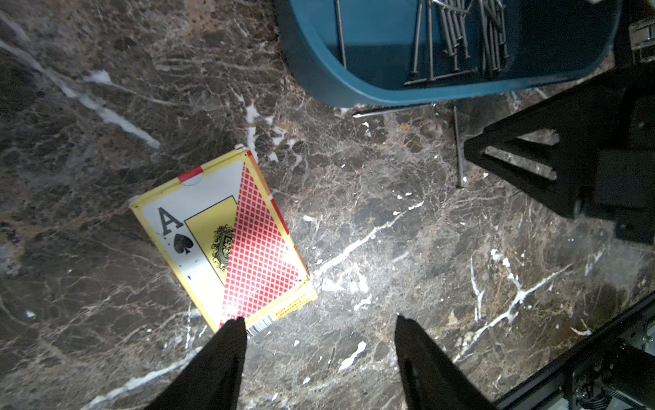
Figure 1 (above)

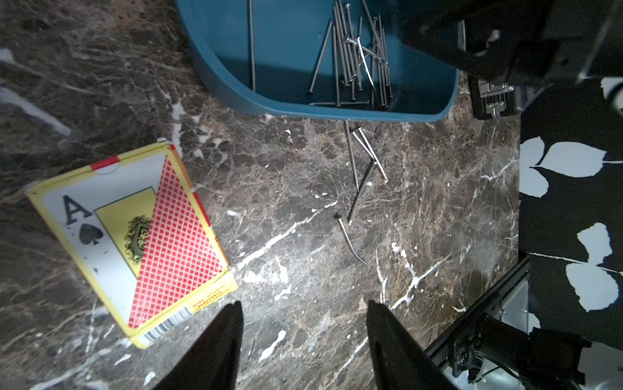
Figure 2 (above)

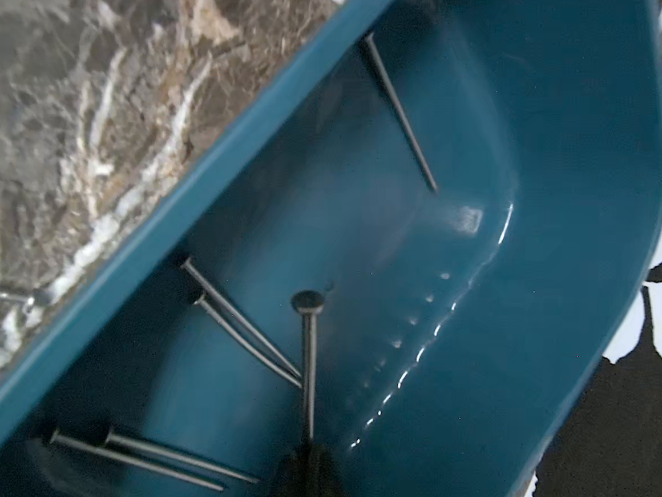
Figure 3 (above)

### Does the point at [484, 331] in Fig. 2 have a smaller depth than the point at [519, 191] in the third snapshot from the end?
No.

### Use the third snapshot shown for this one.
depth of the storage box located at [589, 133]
~0.169 metres.

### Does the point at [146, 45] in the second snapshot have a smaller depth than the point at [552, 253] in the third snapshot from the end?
Yes.

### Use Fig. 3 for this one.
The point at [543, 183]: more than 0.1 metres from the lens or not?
Yes.

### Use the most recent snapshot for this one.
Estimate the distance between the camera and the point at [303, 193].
~0.147 metres.

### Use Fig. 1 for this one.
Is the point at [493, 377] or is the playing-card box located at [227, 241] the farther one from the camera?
The point at [493, 377].

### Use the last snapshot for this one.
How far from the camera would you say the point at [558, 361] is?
~0.173 metres.

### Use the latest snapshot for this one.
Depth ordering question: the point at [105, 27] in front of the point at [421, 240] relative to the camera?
Yes.

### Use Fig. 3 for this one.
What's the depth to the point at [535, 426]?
~0.163 metres.

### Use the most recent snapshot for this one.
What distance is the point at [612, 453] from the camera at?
~0.323 metres.

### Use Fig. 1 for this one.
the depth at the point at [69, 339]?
~0.131 metres.

